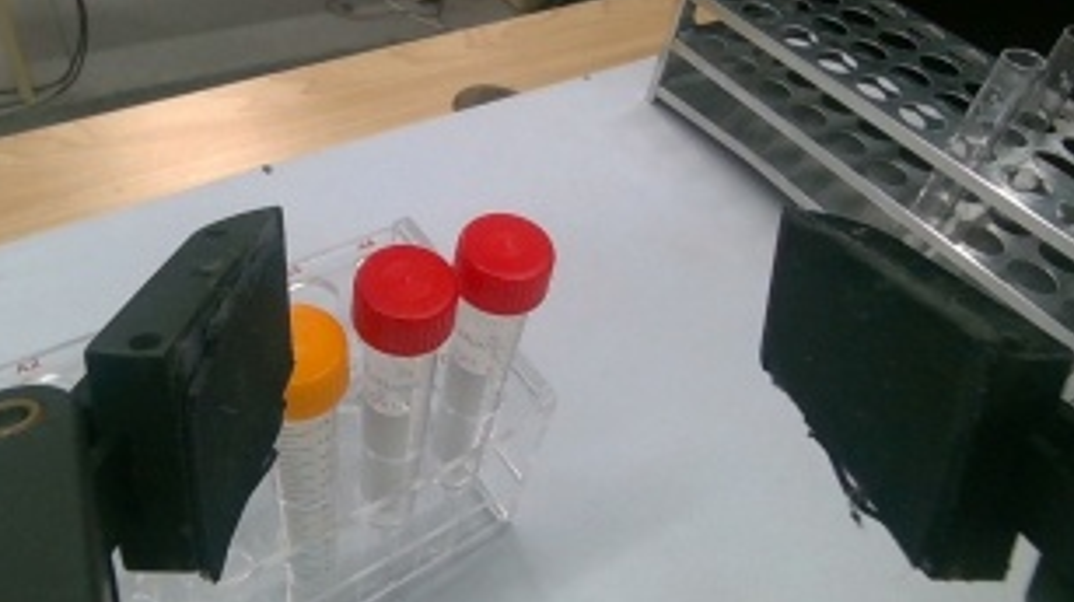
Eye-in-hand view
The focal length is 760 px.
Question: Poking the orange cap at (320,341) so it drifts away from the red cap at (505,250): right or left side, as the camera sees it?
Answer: right

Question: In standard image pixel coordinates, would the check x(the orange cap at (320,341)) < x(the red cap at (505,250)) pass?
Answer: yes

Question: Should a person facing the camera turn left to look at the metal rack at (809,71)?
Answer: yes

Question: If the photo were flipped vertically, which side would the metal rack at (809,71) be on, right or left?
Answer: right

